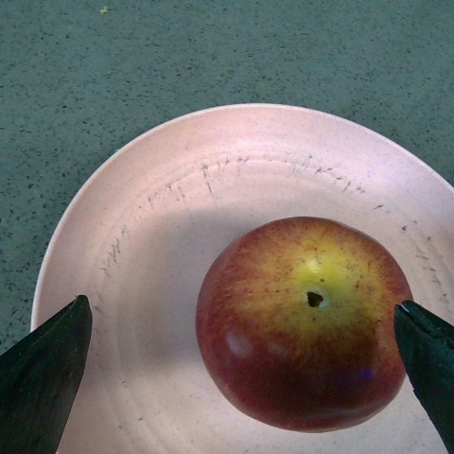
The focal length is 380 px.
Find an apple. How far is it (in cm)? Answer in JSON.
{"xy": [298, 297], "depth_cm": 11.5}
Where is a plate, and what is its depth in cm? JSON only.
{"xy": [217, 172], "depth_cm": 21.5}
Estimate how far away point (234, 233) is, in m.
0.200
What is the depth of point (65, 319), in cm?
9.0
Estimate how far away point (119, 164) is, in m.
0.188
